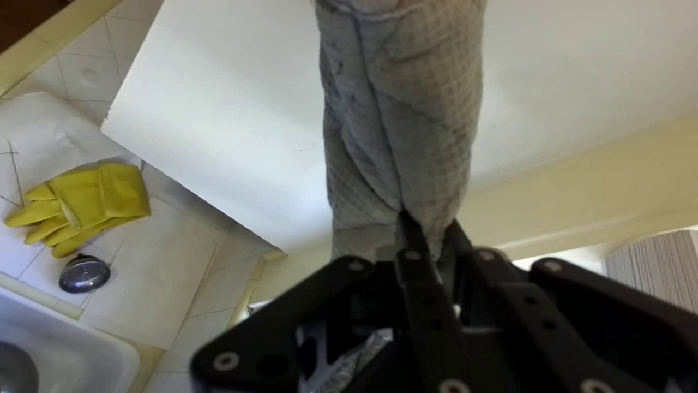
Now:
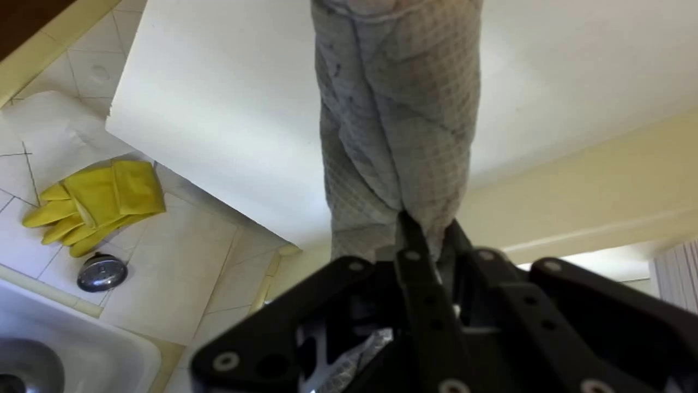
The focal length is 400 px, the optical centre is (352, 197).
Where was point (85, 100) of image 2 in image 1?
[74, 102]
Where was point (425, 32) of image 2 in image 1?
moved
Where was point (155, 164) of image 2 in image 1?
[142, 167]
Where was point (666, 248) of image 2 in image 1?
[614, 249]
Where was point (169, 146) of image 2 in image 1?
[163, 149]
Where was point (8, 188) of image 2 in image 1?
out of view
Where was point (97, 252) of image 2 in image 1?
[80, 253]
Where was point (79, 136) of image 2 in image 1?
[67, 138]
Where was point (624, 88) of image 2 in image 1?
[584, 110]
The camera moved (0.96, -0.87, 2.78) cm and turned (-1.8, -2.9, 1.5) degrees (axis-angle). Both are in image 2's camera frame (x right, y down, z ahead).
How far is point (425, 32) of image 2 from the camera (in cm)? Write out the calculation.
Same point in image 1: it moved, so can't triangulate
Depth ≈ 12.4 cm
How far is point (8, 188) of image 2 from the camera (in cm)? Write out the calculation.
Same point in image 1: out of view, so can't triangulate
Depth ≈ 70.6 cm
